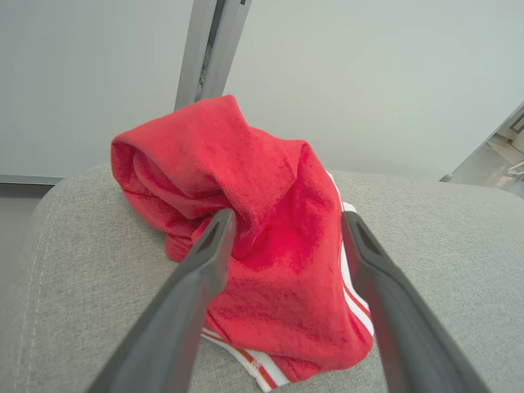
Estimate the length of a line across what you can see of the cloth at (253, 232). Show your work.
Physical span ~ 17.2 cm
Edges: (184, 108), (330, 370)
Span in pixels = sqrt((330 - 184)**2 + (370 - 108)**2) = 300 px
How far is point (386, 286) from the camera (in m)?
0.073
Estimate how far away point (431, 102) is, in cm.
72.0
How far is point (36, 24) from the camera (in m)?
0.346
